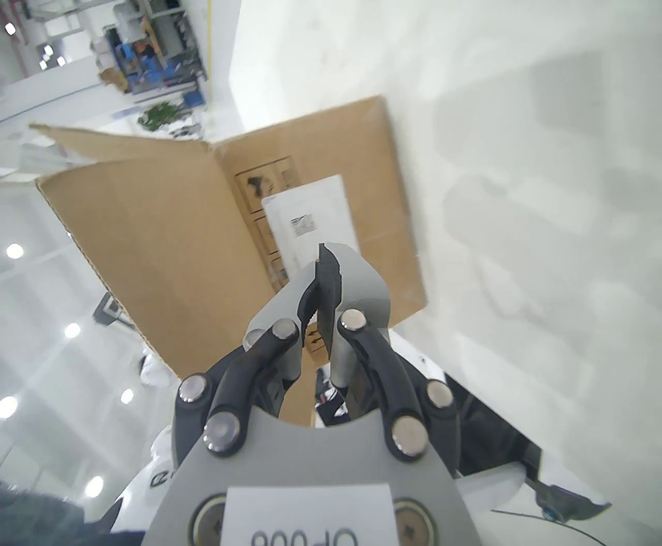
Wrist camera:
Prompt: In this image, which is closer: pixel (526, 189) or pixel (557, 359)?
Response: Pixel (526, 189).

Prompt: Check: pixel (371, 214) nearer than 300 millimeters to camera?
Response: Yes.

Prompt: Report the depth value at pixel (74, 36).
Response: 4032 millimeters.

